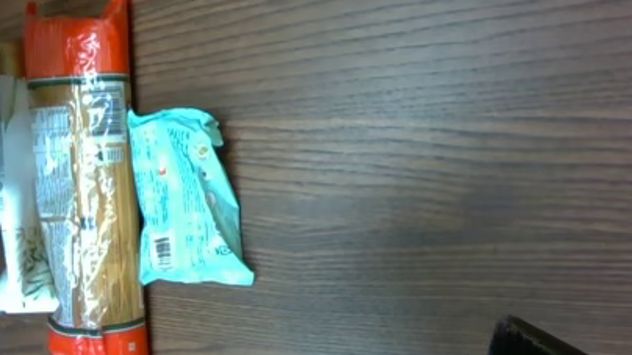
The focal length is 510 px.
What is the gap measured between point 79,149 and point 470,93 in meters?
0.267

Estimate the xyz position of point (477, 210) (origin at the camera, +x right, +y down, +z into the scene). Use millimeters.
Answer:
(101, 20, 342)

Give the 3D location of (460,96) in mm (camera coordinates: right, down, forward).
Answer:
(91, -52, 340)

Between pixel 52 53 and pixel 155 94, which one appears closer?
pixel 52 53

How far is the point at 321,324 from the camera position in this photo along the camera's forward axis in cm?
36.1

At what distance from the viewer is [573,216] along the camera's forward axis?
0.334 m

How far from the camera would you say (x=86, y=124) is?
33.9 centimetres

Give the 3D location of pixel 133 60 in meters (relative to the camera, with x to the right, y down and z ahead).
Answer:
(-0.141, -0.091, 0.373)

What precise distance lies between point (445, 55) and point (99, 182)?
0.250 meters

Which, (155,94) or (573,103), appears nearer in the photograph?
(573,103)

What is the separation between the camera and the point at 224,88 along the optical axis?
36.3cm

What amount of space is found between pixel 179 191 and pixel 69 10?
7.12 inches

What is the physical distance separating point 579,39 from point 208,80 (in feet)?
0.785

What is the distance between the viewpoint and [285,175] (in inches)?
14.16

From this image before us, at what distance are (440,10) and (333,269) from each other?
0.186 meters

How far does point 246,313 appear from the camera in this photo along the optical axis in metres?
0.369

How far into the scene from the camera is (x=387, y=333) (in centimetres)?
35.5

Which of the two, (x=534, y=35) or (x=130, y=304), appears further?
(x=130, y=304)

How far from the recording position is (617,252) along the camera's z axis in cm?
33.2

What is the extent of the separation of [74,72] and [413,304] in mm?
282

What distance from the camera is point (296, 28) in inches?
13.90
